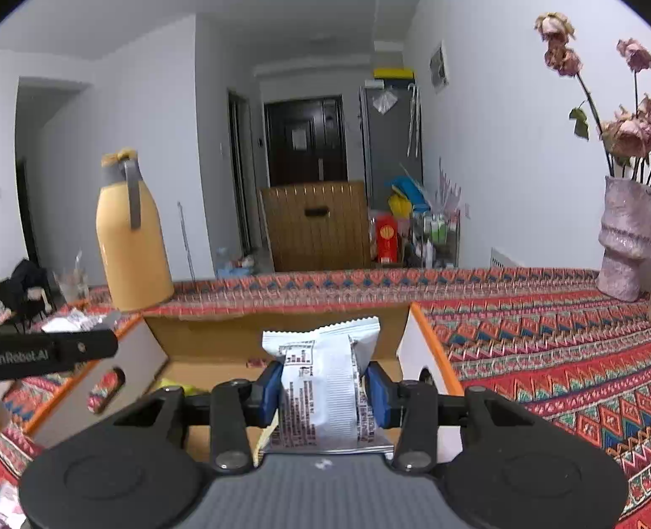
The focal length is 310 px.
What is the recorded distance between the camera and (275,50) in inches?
140.69

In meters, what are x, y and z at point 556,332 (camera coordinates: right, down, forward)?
(0.339, 0.089, 0.357)

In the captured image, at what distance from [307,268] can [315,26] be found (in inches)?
130.40

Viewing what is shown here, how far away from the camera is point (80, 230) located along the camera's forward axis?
9.108 feet

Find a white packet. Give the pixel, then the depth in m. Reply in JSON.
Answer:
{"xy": [327, 386], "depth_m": 0.115}

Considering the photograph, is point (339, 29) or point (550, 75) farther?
point (339, 29)

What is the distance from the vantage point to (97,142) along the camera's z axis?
248.0 centimetres

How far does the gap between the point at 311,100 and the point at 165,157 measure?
271.7 cm

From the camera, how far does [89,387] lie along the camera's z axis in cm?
22.3

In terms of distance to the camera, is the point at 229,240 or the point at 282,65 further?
the point at 282,65

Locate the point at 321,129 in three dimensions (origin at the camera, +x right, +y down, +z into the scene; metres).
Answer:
(-0.067, -2.101, 4.550)

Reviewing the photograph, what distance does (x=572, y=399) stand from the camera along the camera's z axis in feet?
0.752

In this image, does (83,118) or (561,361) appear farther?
(83,118)

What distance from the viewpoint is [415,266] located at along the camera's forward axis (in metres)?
2.111

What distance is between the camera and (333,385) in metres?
0.115

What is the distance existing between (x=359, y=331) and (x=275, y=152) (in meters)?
4.968

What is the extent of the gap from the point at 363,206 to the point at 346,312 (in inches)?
35.94

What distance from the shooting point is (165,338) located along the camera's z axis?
352mm
